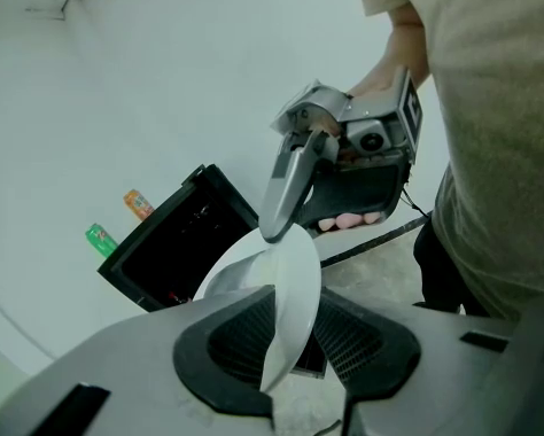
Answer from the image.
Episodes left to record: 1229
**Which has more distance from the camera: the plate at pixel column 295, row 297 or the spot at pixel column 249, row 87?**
the spot at pixel column 249, row 87

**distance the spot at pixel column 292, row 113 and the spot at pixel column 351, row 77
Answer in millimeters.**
731 millimetres

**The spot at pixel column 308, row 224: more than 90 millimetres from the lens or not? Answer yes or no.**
yes

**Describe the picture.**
A gripper's black fingers hold a white plate while a person holds another grey gripper device nearby, with a black rack or box and two colourful cans or packages behind.

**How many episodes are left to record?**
1229 episodes

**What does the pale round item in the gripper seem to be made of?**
It seems to be made of smooth plastic or ceramic.

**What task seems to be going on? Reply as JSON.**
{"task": "handling a white plate with grippers"}

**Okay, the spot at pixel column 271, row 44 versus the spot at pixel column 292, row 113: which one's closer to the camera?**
the spot at pixel column 292, row 113

